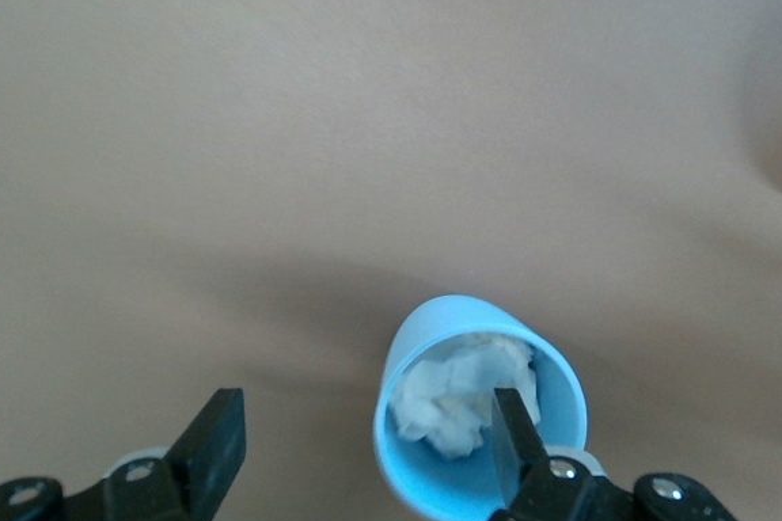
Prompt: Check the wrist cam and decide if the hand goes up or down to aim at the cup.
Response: Shift down, then it points at the cup.

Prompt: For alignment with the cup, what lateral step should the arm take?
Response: 1.3 in to the right, roughly.

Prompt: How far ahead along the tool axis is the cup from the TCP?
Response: About 1.8 in along the axis.

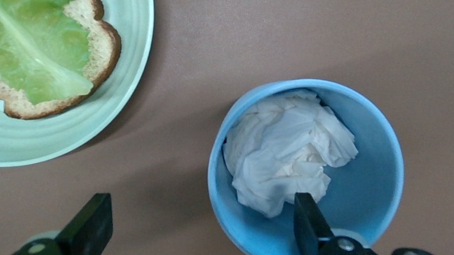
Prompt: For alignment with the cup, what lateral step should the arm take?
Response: 2.9 in to the right, roughly.

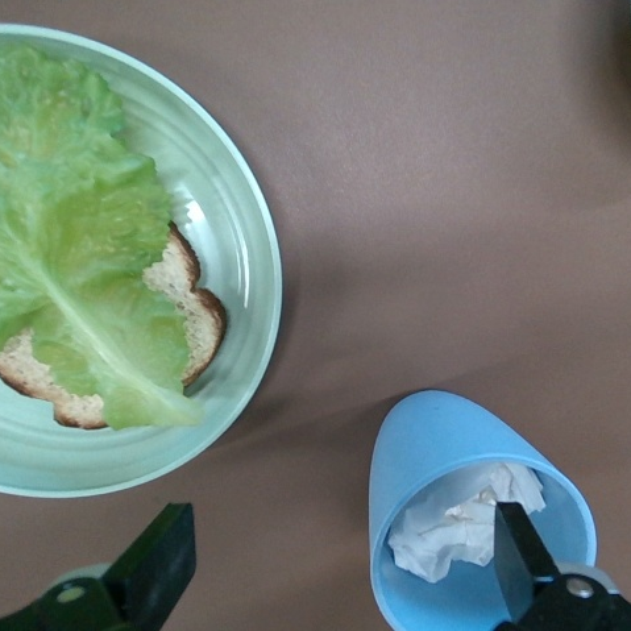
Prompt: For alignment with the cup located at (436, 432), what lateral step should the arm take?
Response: 1.3 in to the right, roughly.

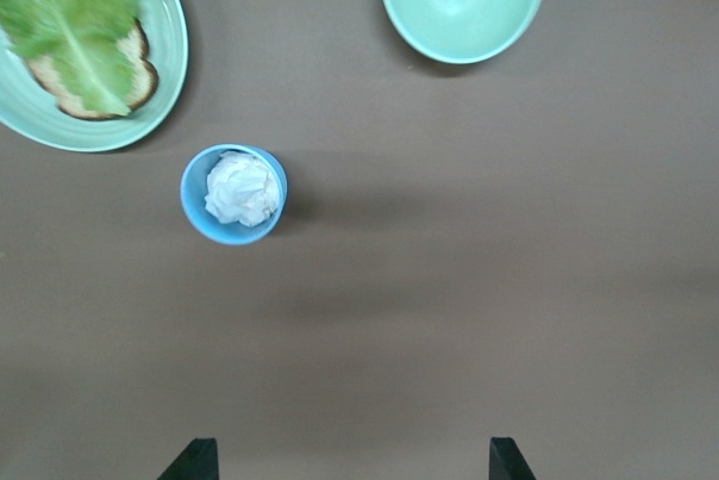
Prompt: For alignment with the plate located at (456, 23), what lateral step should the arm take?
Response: 3.0 in to the right, roughly.

